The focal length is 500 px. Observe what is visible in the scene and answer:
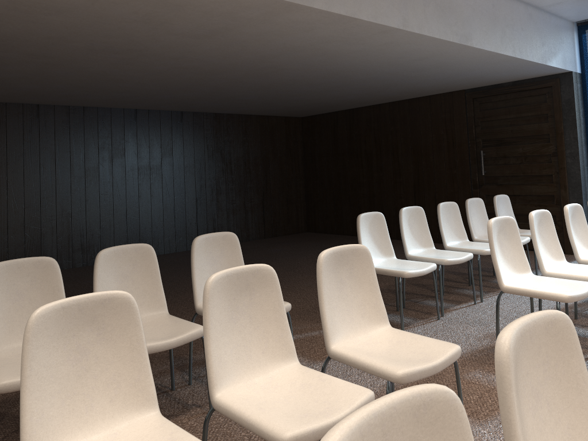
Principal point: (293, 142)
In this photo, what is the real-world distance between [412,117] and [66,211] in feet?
18.9

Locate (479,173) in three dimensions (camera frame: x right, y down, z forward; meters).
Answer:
(2.87, 0.48, 7.78)

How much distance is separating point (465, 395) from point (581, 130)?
17.2ft

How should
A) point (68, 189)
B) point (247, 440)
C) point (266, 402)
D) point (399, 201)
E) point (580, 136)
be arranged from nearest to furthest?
point (266, 402) → point (247, 440) → point (580, 136) → point (68, 189) → point (399, 201)

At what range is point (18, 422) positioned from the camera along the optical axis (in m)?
2.71

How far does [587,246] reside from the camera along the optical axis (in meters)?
4.30

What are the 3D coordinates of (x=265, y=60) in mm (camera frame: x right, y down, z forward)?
(-296, -863, 5245)

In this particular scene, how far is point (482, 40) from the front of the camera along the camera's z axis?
5.22 m

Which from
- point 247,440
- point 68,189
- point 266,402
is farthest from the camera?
point 68,189

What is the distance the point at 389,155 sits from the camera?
29.7 feet

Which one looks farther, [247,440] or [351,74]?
[351,74]

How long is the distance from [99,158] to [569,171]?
6.89 m

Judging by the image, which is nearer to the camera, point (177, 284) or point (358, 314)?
point (358, 314)

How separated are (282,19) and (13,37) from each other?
7.07 ft

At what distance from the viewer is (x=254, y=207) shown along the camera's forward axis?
32.3 ft

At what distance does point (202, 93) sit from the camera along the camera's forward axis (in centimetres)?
720

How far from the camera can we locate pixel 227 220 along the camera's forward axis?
942 cm

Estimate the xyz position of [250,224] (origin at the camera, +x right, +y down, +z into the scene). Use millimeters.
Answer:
(-841, 1580, 9759)

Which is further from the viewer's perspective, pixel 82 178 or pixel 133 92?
pixel 82 178

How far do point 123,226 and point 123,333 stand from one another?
6.76 metres

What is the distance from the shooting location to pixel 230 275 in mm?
2040

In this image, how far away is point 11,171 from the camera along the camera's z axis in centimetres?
713

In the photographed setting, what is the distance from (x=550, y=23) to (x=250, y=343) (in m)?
6.02
